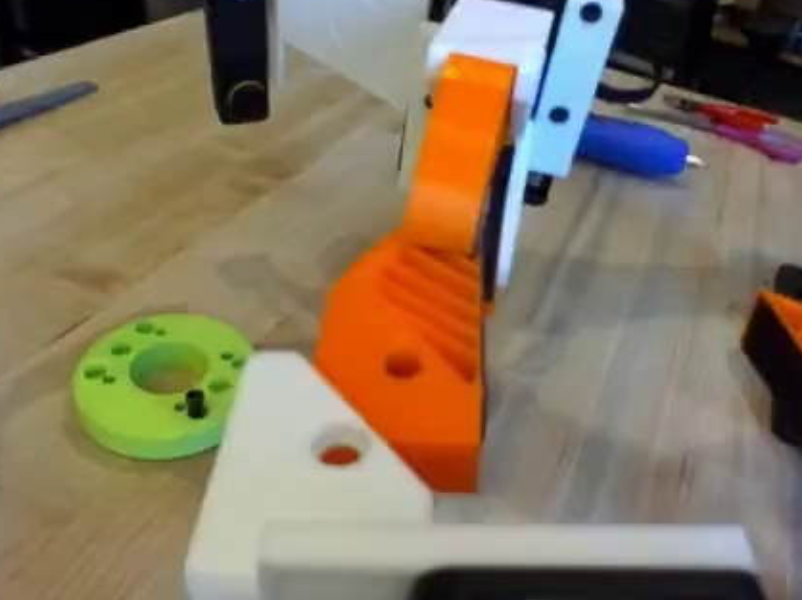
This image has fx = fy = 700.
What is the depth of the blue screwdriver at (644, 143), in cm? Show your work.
Actual size: about 4.7 cm
Edge pixels: (635, 175), (650, 125)
Apparent size = sqrt((650 - 635)^2 + (175 - 125)^2) = 52 px
Depth = focal length * actual size / apparent size = 700 * 4.7 / 52 = 63.3 cm
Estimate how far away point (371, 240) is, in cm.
50.8
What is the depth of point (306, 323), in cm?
42.6
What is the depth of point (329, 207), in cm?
53.8
